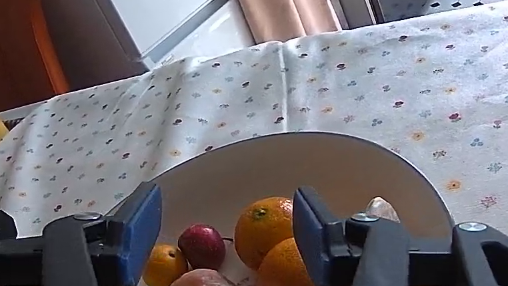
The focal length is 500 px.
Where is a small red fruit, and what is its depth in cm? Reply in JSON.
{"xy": [202, 246], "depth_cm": 24.7}
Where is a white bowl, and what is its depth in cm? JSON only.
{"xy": [344, 152], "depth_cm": 25.0}
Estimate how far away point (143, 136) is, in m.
0.430
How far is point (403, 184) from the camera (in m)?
0.213
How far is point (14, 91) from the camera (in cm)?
116.5
